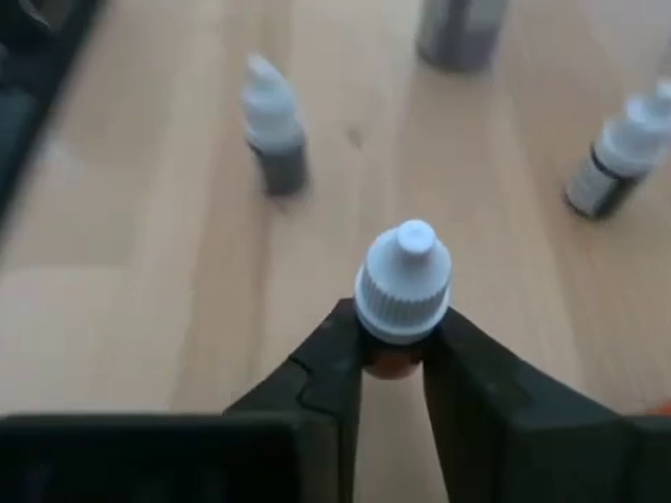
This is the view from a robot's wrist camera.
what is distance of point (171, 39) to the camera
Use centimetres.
21.0 centimetres
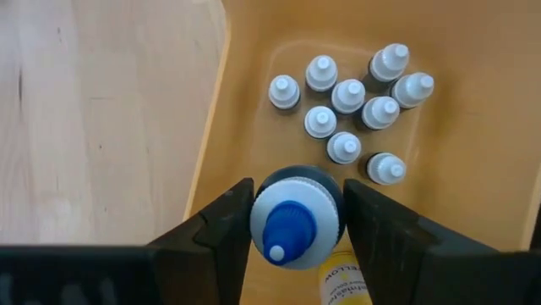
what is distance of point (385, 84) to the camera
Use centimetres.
15.3 centimetres
